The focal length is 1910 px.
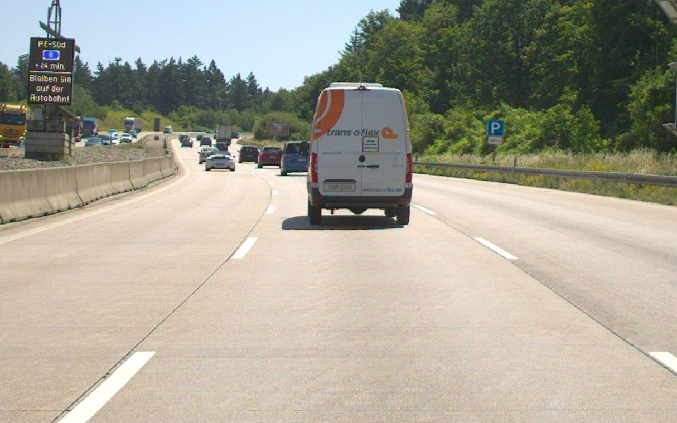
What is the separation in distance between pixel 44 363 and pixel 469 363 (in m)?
3.00

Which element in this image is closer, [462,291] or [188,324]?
[188,324]

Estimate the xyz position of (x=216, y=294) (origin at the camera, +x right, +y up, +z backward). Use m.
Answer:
(-1.25, -0.84, -19.56)

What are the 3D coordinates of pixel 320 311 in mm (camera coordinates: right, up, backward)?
(-169, -918, -17728)

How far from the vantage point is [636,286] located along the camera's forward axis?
20843mm

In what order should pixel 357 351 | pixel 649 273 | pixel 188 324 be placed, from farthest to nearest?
pixel 649 273 > pixel 188 324 > pixel 357 351

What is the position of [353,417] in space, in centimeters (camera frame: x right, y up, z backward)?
(8, -116, -1083)

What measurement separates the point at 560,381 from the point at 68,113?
48.8 m

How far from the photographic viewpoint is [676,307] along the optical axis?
59.4 ft

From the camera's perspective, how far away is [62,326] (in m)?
16.3

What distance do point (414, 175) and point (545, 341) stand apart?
64.1 ft

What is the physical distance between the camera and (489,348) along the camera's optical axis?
1448 centimetres

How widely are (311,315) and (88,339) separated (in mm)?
2654

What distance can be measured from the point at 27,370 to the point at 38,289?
711 cm

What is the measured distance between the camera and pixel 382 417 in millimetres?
10768

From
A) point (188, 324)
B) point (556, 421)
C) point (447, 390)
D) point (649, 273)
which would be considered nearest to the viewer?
point (556, 421)

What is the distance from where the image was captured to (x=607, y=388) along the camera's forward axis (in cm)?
1210

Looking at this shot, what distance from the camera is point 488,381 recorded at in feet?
40.9

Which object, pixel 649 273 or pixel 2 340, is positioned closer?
pixel 2 340

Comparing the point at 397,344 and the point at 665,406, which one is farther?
the point at 397,344

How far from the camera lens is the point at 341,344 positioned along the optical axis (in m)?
14.8

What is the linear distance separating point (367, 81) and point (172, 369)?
83.1ft

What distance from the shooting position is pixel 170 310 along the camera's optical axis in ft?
58.4
